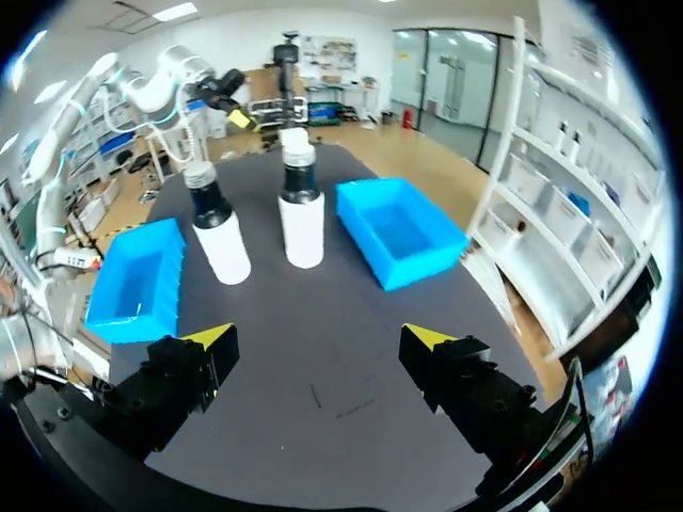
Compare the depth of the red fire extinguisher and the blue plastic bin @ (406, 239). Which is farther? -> the red fire extinguisher
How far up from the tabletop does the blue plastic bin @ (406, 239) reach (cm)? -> 7.1 cm
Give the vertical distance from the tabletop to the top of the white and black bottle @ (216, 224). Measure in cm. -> 19.6 cm
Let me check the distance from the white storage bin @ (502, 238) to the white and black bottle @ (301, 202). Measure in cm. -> 145.3 cm
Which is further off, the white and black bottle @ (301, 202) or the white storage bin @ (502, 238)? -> the white storage bin
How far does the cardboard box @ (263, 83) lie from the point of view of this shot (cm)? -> 301.2 cm
